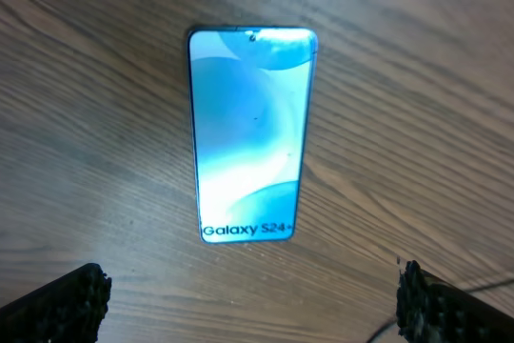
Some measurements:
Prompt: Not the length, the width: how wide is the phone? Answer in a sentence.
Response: The true width of the phone is 0.075 meters.

